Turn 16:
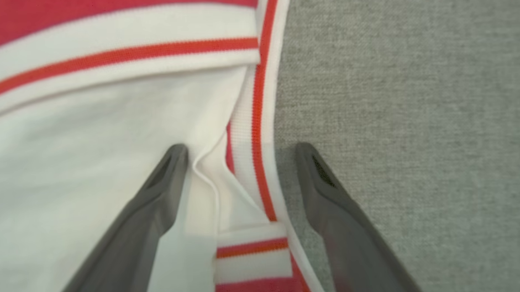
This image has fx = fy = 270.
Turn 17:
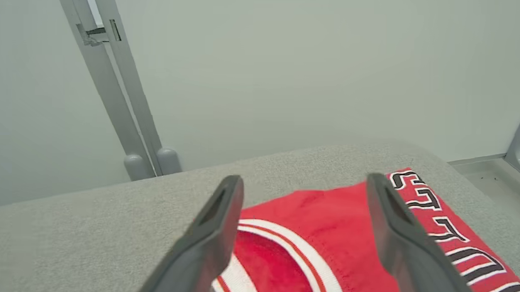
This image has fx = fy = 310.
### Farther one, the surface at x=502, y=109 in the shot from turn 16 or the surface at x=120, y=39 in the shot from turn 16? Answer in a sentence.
The farther one is the surface at x=502, y=109 in the shot from turn 16.

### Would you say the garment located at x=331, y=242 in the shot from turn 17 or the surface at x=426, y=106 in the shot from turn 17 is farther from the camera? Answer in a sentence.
The surface at x=426, y=106 in the shot from turn 17 is more distant.

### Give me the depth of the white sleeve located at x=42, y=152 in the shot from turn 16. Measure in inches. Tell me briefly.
3.5 inches, roughly.

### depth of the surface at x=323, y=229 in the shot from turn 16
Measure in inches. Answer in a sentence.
It's about 3.3 inches away.

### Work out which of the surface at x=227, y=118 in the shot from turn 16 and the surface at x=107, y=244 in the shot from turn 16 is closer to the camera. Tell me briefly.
the surface at x=107, y=244 in the shot from turn 16

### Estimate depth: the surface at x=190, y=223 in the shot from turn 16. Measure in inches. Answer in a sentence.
The surface at x=190, y=223 in the shot from turn 16 sits about 3.8 inches away.

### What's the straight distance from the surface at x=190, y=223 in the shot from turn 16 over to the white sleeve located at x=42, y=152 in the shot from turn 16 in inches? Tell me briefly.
Roughly 2.3 inches in a straight line.

